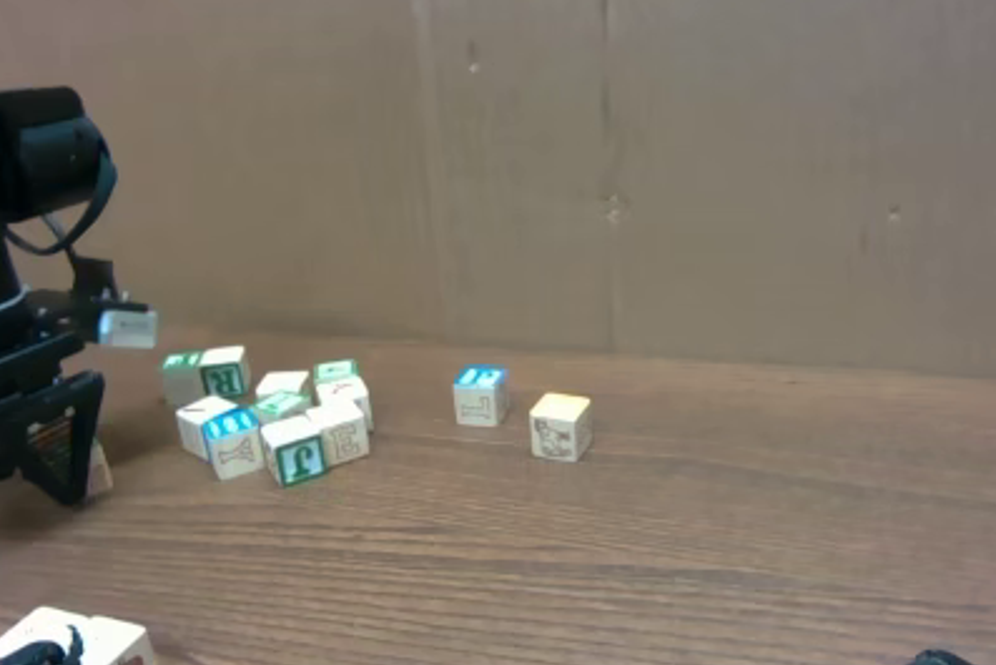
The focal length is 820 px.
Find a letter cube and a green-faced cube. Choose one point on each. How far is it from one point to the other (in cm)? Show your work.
Letter cube: at (560, 415), depth ≈ 49.4 cm
Green-faced cube: at (294, 445), depth ≈ 49.5 cm
Offset across the image ≈ 16.2 cm
Depth offset = 49.5 − 49.4 = 0.1 cm
Straight-line distance = √(offset across the image² + depth offset²) = √(16.2² + 0.1²) = 16.2 cm
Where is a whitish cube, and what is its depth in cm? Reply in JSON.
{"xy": [194, 415], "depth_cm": 53.3}
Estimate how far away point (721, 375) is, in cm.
60.1
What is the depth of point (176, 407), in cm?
62.0
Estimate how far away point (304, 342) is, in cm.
73.2
